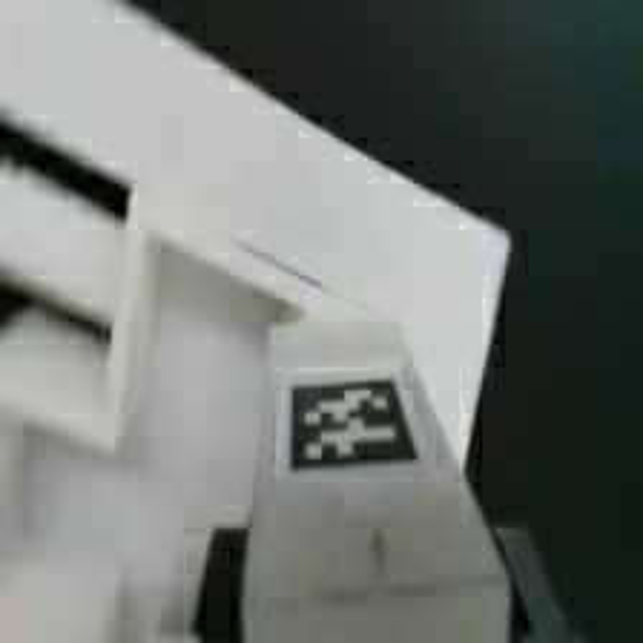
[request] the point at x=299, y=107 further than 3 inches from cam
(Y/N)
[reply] Y
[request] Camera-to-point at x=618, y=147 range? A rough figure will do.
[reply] 6 inches
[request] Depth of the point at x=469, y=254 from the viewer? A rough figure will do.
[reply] 5 inches
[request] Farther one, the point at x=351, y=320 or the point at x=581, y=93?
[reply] the point at x=581, y=93
